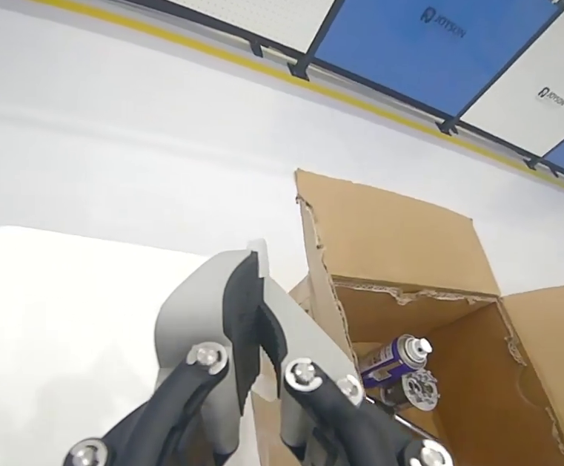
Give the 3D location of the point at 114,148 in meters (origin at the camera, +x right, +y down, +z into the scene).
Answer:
(-0.622, -0.315, 1.311)

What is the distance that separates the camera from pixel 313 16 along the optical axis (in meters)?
2.168

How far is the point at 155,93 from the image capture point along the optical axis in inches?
63.72

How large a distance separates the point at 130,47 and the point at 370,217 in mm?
1789

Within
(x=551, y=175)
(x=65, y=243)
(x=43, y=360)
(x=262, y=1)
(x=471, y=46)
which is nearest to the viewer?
(x=43, y=360)

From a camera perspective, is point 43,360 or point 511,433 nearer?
point 43,360

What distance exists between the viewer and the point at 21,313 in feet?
1.069

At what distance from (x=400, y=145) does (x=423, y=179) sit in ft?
0.962

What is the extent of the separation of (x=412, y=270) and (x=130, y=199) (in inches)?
41.82

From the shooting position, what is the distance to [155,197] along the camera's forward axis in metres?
1.268

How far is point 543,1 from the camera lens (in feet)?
7.683

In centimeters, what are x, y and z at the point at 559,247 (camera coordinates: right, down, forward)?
(211.0, 11.0, 277.0)

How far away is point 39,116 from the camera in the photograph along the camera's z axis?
1.242 m

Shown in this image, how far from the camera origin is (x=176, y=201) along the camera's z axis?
129.7 centimetres

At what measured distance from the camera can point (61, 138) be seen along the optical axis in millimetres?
1228

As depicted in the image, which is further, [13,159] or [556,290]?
[13,159]

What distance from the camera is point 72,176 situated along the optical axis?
3.790 ft

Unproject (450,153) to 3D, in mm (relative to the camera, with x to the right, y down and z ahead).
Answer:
(1244, -578, 2791)

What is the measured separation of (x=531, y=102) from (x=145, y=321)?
356.0cm

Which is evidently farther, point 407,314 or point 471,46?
point 471,46

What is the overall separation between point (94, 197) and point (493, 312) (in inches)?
45.33

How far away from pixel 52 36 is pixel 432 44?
7.147 feet

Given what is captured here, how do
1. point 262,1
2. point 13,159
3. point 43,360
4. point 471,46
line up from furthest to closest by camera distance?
point 471,46, point 262,1, point 13,159, point 43,360
